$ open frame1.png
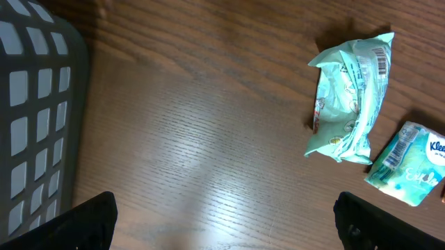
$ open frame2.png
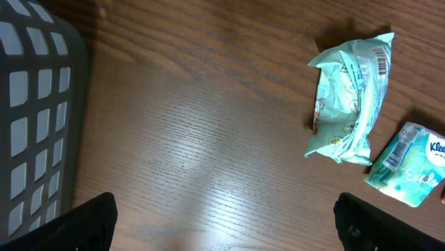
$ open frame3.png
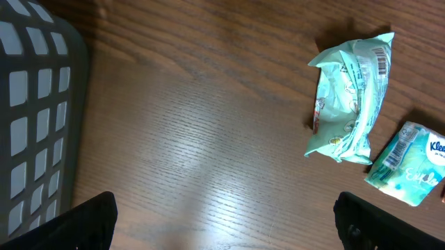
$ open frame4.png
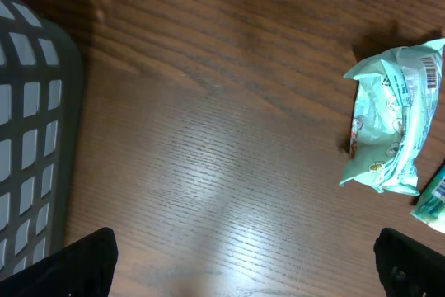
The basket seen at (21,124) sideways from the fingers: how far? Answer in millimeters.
left 135 mm
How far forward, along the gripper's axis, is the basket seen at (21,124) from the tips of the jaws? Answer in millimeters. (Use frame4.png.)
80 mm
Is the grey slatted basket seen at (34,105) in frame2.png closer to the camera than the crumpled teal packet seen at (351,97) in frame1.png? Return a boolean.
true
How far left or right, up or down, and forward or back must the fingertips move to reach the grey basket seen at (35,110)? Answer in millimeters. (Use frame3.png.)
left 137 mm, up 10 mm, forward 79 mm
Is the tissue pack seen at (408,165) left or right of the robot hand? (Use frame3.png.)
right
